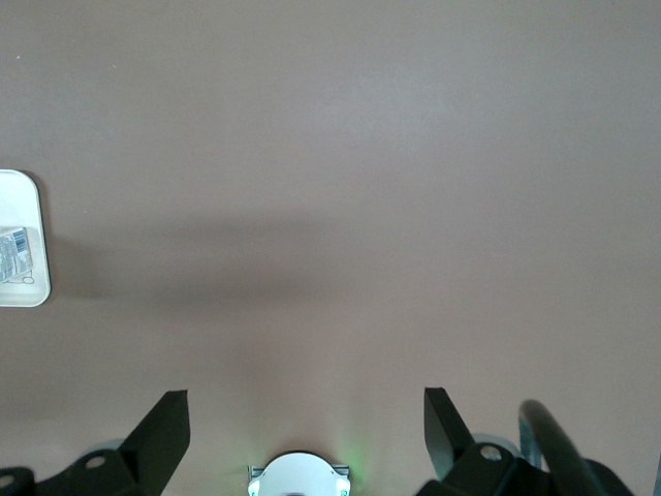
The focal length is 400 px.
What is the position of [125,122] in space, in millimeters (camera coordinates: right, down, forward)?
(-312, -191, 597)

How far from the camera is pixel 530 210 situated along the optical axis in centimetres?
63.1

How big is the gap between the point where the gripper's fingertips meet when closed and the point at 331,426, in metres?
0.616

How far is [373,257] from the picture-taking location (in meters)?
0.648

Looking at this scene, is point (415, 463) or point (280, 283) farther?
point (415, 463)

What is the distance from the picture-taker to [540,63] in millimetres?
580

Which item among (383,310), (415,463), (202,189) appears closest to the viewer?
(202,189)

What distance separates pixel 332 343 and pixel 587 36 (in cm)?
60.6

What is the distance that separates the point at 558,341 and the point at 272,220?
20.83 inches

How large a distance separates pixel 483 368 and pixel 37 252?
76.6 centimetres

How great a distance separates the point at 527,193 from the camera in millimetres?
625

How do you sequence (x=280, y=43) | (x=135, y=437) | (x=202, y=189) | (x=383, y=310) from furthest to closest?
(x=383, y=310), (x=202, y=189), (x=280, y=43), (x=135, y=437)

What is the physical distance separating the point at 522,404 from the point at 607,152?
17.61 inches

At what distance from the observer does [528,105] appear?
1.949ft

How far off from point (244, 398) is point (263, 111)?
48.7cm

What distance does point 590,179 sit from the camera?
0.620 meters

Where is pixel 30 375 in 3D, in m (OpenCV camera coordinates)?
(-0.531, 0.221, 0.695)

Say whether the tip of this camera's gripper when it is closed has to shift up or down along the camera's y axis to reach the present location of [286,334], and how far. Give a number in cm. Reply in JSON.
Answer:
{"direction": "down", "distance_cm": 8.4}

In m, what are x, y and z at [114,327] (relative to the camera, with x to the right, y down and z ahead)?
(-0.372, 0.131, 0.674)

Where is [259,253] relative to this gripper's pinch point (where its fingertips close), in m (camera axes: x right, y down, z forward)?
(-0.107, -0.053, 0.482)

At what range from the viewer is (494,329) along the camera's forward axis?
0.679 metres

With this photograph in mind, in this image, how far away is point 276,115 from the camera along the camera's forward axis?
1.953ft

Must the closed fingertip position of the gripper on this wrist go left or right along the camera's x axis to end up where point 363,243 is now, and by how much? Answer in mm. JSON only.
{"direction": "right", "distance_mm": 59}

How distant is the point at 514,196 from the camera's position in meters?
0.626

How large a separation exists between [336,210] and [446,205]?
174mm

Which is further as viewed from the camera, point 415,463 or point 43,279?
point 415,463
